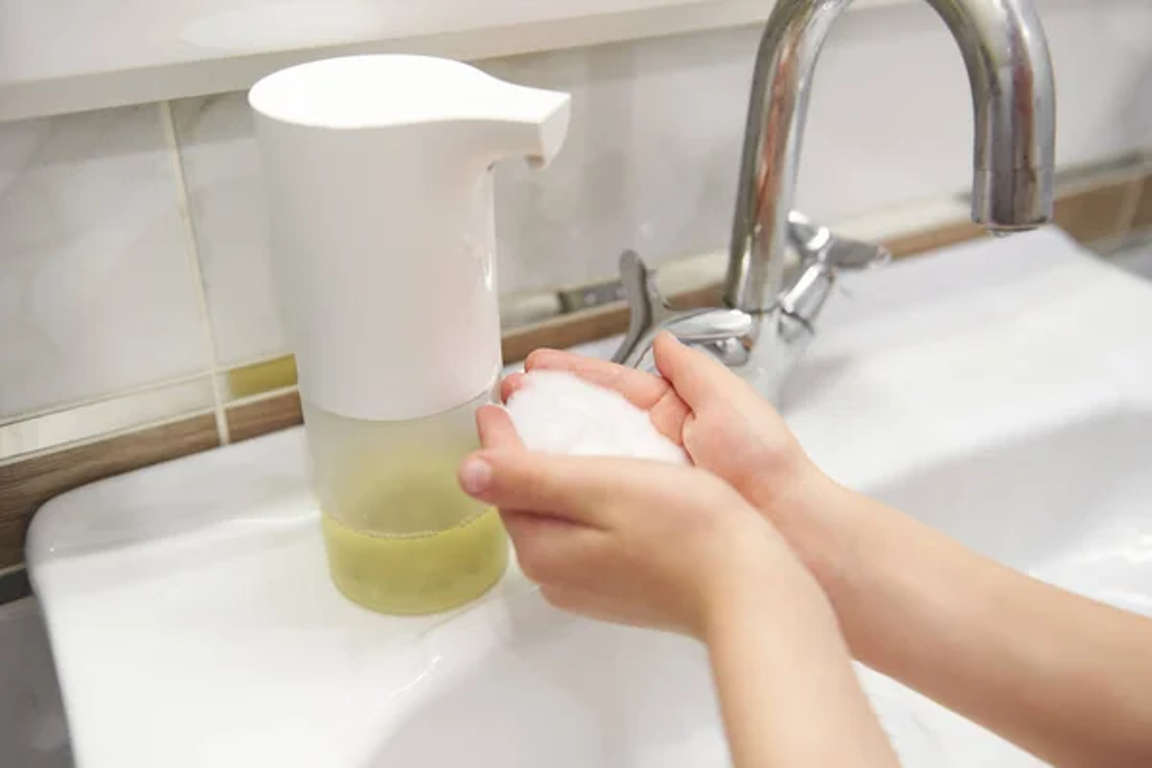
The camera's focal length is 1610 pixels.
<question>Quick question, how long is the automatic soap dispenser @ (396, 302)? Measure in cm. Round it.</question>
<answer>18 cm</answer>
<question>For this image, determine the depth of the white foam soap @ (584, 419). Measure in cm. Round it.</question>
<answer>55 cm</answer>
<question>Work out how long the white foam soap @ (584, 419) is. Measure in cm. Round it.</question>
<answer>6 cm</answer>
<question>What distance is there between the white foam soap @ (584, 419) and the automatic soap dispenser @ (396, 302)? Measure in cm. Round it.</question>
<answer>8 cm</answer>
